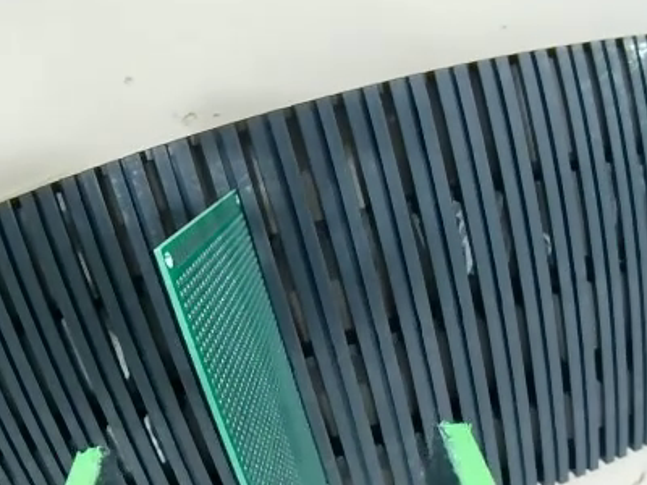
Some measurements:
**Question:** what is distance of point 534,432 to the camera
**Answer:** approx. 21.7 centimeters

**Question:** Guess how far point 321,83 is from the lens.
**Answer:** approx. 20.1 centimeters

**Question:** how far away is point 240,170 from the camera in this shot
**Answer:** approx. 18.1 centimeters

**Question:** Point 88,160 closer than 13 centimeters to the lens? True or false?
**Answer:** false

